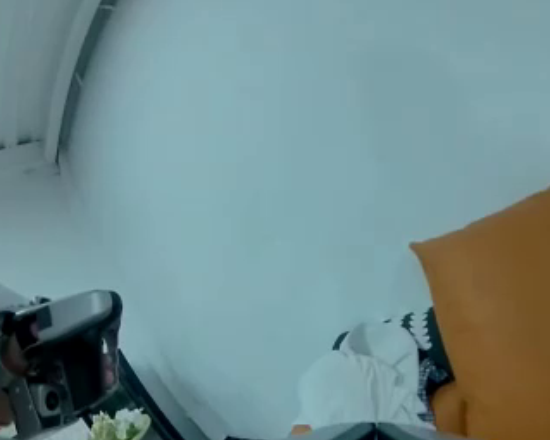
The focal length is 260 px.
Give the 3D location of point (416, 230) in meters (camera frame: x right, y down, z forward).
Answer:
(0.296, 0.011, 0.503)

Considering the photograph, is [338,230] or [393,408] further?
[338,230]

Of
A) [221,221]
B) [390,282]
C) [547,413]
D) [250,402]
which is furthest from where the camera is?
[250,402]

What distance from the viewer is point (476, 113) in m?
0.40

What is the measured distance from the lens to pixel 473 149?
1.340ft

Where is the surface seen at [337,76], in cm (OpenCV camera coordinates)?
(11.9, -33.2, 58.2)

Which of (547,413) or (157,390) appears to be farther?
(157,390)

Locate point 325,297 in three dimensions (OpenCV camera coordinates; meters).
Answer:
(0.132, 0.213, 0.697)

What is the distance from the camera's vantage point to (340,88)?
58.1 cm

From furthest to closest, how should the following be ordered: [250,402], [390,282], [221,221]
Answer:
1. [250,402]
2. [221,221]
3. [390,282]

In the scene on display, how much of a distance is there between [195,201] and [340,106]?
2.020ft

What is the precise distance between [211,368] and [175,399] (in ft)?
2.73

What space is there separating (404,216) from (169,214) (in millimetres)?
939

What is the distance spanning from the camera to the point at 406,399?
1.182 ft

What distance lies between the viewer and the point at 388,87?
0.51 metres

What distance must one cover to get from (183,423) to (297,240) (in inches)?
71.70

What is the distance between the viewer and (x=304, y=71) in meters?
0.64

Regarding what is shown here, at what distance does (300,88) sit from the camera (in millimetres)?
649

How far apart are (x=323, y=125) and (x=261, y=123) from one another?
194mm

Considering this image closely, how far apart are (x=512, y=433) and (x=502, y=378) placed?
0.09m

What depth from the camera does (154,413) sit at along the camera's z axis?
1.49 m

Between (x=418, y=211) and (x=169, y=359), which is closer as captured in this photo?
(x=418, y=211)

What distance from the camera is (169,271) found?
1.25m
